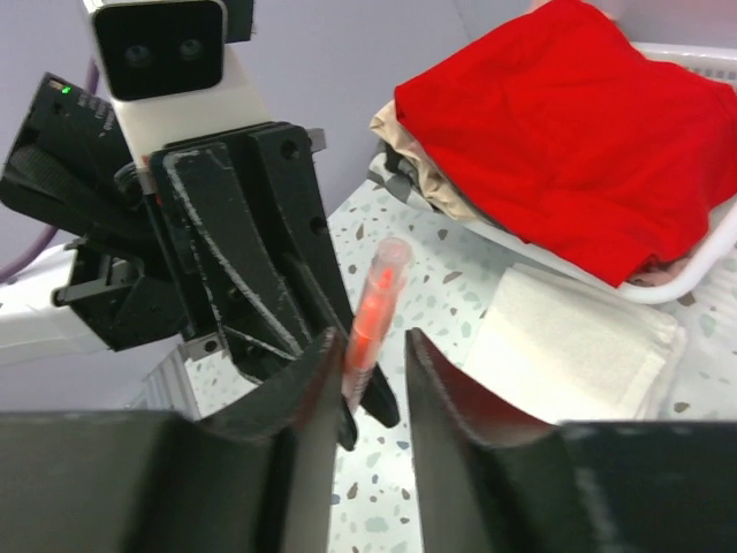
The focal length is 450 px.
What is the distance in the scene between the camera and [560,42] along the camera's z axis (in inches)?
18.47

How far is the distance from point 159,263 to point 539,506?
266 millimetres

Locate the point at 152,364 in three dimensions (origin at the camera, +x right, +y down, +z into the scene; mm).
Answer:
(-405, 146, 810)

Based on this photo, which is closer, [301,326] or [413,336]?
[413,336]

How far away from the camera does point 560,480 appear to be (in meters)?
0.03

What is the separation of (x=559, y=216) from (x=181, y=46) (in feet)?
1.16

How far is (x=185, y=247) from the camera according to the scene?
0.588 ft

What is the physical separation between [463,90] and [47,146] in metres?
0.37

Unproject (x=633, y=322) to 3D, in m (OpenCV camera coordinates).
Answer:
(0.235, 0.035, 0.412)

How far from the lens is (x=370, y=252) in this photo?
0.69m

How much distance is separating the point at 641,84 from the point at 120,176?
0.46 metres

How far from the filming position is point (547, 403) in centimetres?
42.1

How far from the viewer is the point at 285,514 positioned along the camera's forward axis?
62mm

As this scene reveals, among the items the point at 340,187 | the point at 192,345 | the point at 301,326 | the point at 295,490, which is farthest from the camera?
the point at 340,187

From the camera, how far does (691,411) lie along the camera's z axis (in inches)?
15.33

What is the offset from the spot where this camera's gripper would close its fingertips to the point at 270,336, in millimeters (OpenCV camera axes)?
(-41, 3, 30)

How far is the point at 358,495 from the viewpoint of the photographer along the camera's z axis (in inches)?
19.95

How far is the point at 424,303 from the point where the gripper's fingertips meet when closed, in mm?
444

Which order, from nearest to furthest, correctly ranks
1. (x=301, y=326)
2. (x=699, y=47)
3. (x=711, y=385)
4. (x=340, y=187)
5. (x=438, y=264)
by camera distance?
(x=301, y=326) → (x=711, y=385) → (x=699, y=47) → (x=438, y=264) → (x=340, y=187)

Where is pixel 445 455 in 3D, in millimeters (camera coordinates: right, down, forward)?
(10, 25, 66)

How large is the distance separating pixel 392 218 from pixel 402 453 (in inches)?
13.67

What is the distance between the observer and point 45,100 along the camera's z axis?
0.21 metres

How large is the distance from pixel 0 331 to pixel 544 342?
1.417 ft

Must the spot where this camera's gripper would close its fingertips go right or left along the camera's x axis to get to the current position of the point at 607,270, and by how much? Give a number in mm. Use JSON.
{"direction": "right", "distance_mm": 187}

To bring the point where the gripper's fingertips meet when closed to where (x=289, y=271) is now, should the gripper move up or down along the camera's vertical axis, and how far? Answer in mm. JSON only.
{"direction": "up", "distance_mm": 23}

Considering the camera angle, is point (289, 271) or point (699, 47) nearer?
point (289, 271)
